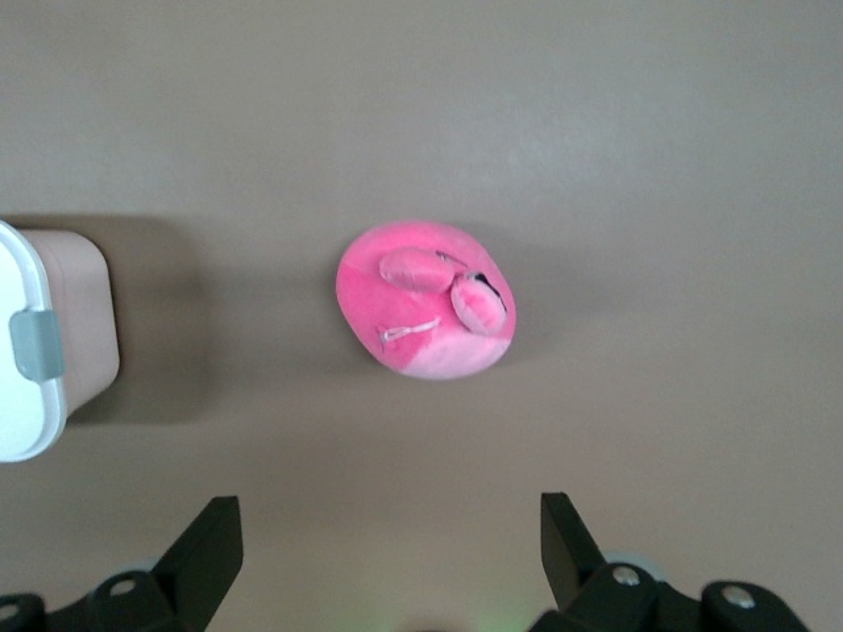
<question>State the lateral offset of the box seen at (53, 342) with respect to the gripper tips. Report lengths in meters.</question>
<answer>Left: 0.29 meters</answer>
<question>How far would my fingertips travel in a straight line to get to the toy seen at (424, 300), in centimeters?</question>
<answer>Roughly 27 centimeters</answer>
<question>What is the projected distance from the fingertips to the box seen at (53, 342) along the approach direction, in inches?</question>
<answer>Roughly 10 inches</answer>
